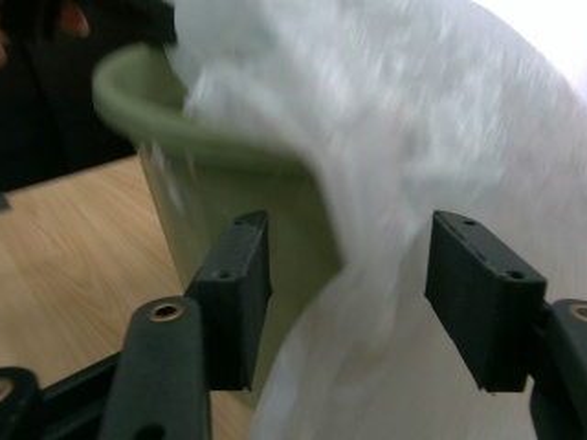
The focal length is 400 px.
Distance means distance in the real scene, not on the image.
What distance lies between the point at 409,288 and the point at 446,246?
27 millimetres

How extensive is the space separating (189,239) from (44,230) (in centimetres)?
32.3

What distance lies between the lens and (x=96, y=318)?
0.323m

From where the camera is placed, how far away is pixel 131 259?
38.4 cm

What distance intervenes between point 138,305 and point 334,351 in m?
0.265

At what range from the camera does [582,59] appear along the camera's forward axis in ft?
4.611

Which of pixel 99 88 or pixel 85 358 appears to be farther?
pixel 85 358

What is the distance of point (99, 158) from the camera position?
1240mm

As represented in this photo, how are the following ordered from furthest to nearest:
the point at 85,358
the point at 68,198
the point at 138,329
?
the point at 68,198, the point at 85,358, the point at 138,329

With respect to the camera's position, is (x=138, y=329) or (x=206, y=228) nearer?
(x=138, y=329)

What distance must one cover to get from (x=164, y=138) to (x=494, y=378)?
111 mm

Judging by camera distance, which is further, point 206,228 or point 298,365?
point 206,228

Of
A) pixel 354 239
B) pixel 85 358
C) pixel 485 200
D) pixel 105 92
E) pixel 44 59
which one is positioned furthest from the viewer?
pixel 44 59

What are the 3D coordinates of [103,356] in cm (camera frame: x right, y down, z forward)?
(-13.6, 9.8, 29.3)

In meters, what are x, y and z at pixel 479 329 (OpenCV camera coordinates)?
(0.036, 0.021, 0.075)

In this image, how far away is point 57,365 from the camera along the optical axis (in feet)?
0.943

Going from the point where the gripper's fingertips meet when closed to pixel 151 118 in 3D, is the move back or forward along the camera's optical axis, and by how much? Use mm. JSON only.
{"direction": "forward", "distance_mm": 24}

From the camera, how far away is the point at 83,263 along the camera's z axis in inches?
14.96

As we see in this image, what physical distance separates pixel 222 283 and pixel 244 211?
0.078 metres

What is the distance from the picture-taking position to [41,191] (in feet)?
1.613

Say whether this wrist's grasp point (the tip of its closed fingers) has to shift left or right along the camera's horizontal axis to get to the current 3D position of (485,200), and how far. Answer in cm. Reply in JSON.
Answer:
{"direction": "right", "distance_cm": 4.8}

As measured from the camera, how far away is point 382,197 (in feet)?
0.362

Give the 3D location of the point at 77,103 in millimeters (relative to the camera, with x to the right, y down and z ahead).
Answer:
(-595, -323, 1132)

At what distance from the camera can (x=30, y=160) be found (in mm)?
1114

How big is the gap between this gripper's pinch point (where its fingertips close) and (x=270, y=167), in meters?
0.032

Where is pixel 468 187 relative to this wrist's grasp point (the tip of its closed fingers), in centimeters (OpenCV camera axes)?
(4.2, -1.7, 1.4)
